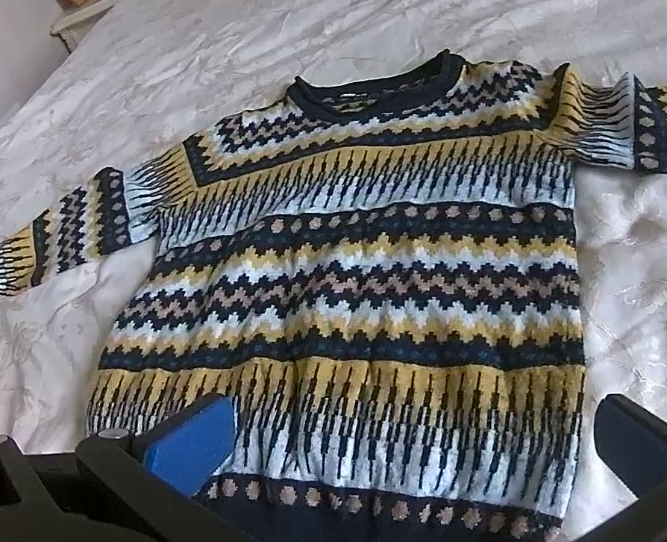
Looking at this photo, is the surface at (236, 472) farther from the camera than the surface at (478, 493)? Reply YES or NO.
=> YES
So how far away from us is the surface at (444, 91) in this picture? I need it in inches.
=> The depth is 20.7 inches.
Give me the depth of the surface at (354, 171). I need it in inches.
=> The depth is 19.0 inches.
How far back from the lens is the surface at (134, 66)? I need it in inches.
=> Somewhere near 34.0 inches.
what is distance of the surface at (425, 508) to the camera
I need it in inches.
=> Roughly 11.6 inches.
